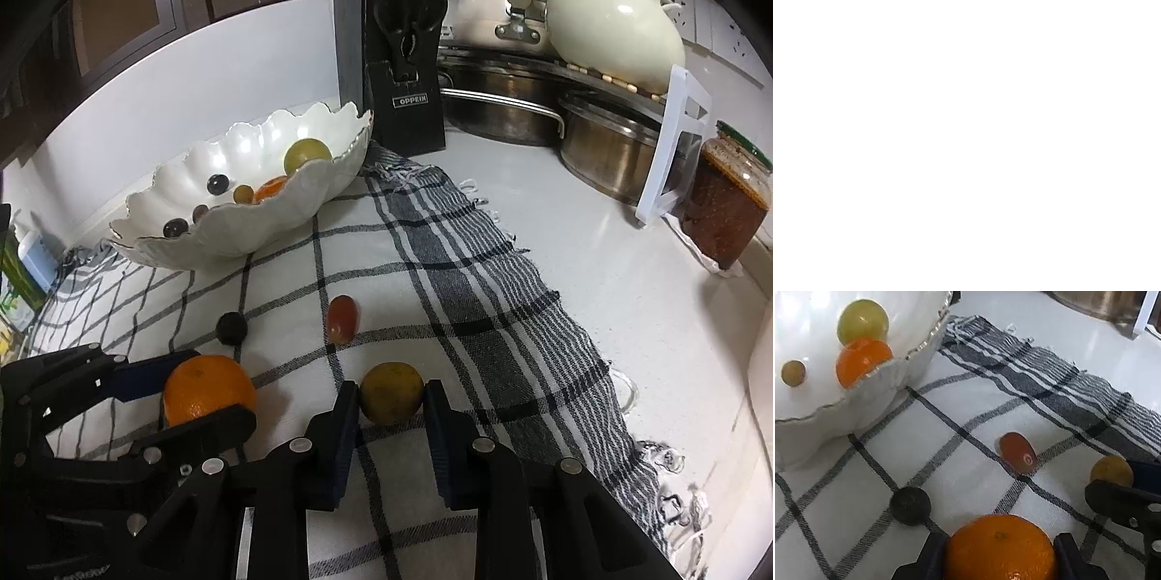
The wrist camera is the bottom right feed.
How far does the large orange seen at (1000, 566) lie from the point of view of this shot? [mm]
98 millimetres

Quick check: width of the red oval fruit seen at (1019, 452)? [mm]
20 millimetres

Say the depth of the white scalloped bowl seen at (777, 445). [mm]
109 millimetres

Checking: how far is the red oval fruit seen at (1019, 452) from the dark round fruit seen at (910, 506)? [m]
0.072 metres

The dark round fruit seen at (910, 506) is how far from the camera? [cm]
14.7 centimetres

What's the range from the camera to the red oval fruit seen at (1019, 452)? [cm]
17.9 centimetres

